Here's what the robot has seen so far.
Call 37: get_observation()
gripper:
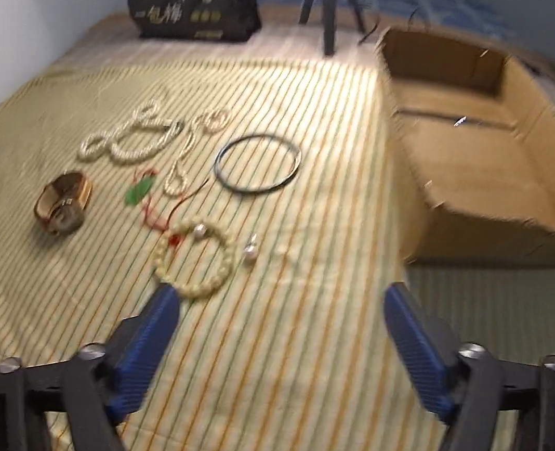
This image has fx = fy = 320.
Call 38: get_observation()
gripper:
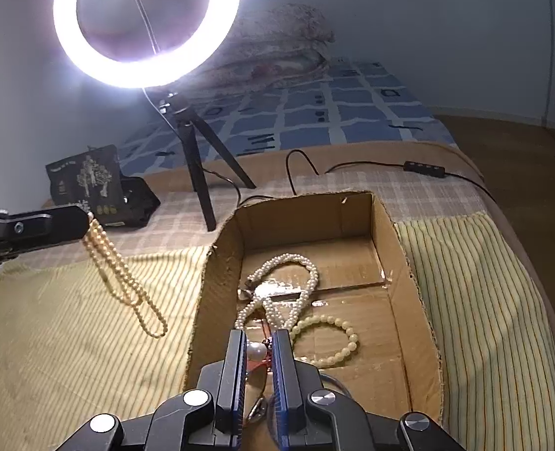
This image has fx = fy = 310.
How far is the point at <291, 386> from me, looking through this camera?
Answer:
About 8 cm
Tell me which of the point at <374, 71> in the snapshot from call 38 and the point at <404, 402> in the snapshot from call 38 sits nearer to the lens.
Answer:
The point at <404, 402> in the snapshot from call 38
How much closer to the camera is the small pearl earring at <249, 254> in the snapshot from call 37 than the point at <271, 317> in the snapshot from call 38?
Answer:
7 cm
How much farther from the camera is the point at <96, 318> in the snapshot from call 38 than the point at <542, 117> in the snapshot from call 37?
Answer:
11 cm
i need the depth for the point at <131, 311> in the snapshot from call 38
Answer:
About 33 cm
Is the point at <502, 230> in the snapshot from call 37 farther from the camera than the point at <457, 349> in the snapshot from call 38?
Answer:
No
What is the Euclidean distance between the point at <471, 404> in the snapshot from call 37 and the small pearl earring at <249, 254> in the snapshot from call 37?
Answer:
About 18 cm
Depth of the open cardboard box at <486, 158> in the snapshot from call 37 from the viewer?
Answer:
About 25 cm
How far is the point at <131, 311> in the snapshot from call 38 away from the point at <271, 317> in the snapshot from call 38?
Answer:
About 18 cm
